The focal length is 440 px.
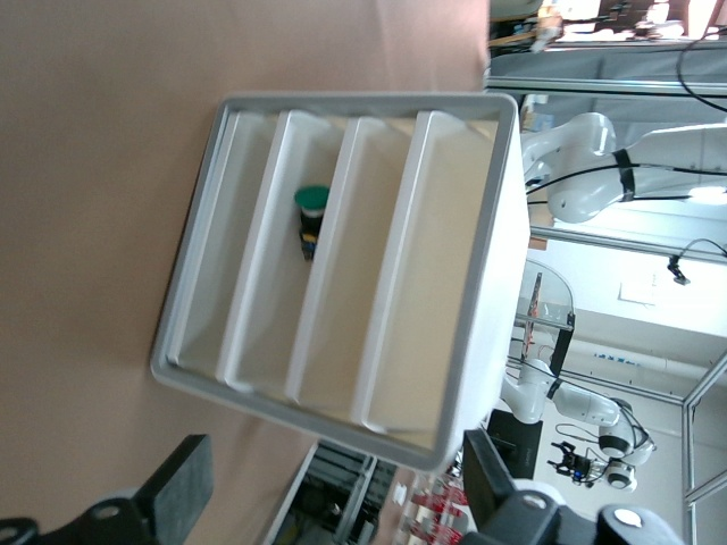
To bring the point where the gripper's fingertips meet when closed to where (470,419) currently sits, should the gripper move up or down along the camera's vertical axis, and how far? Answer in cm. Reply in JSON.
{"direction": "down", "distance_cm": 5.3}

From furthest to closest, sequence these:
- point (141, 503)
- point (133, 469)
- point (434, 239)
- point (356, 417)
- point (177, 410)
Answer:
point (177, 410) > point (133, 469) > point (434, 239) > point (356, 417) > point (141, 503)

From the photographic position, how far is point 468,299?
31.5 cm

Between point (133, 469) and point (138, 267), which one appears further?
point (133, 469)

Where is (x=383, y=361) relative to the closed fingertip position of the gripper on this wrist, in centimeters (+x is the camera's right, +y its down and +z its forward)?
(2.3, 0.2, 17.1)

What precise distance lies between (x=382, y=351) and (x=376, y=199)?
140 mm

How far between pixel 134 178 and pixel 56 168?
0.06 meters

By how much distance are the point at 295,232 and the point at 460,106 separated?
0.657ft

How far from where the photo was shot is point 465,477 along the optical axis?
0.14 metres

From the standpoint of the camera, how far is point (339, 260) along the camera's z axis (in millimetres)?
379

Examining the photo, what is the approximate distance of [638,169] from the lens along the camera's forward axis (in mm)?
865

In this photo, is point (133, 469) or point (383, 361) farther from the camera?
point (133, 469)

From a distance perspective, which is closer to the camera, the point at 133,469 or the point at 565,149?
the point at 133,469

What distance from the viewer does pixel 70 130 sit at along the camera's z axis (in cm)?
31.6

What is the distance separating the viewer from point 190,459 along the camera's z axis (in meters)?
0.13

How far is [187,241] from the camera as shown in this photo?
0.42 meters

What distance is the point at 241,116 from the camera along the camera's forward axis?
0.43m

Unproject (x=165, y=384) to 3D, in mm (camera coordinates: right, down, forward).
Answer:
(-205, 108, 444)

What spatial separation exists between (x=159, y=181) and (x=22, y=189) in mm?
111

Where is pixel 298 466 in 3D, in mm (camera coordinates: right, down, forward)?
(-118, 323, 751)

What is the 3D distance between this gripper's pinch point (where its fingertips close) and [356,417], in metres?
0.17

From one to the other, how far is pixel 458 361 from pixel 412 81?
752 mm

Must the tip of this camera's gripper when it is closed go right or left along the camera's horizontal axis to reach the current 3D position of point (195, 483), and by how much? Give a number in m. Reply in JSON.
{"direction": "left", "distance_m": 0.043}

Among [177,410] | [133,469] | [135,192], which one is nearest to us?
[135,192]

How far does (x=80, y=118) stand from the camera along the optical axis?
1.051ft

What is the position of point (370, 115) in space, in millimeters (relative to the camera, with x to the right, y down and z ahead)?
(3, -142, 384)

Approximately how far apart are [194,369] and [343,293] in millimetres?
165
